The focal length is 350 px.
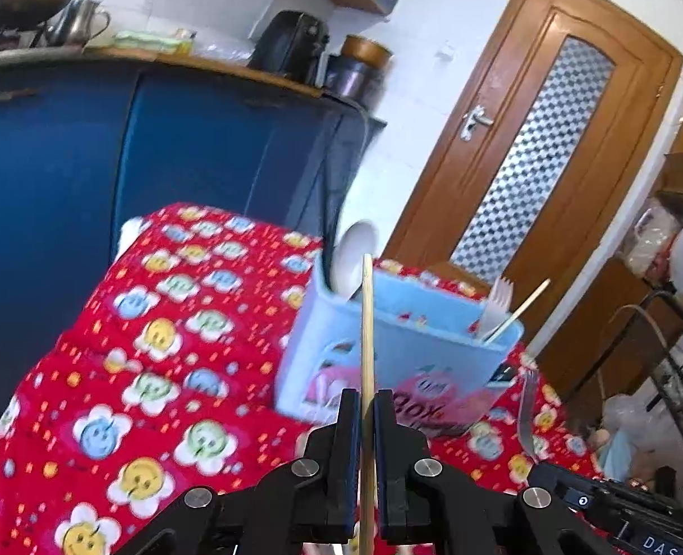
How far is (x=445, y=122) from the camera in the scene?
4.675 feet

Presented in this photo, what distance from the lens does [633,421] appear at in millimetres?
438

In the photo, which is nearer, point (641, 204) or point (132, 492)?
point (132, 492)

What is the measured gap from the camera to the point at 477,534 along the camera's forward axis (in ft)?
0.165

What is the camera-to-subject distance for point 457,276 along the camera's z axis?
63.06 inches

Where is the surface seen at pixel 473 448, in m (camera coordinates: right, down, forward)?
(0.122, 0.157, 0.277)

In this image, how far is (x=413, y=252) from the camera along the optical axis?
65.00 inches

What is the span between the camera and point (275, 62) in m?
1.039

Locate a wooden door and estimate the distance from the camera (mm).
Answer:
[541, 150], 1277 mm

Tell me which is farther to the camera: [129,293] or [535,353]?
[535,353]

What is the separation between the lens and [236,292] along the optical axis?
1.156ft

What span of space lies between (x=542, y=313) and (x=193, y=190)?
1.540m

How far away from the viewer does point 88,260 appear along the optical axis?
1.917 ft

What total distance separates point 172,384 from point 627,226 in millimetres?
1656

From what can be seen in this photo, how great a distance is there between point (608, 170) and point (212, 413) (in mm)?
1680

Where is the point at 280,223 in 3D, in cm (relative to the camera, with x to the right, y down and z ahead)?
(-23.0, -20.5, 129.1)

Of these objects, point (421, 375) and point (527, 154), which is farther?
point (527, 154)

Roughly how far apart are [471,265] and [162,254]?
1.470 meters
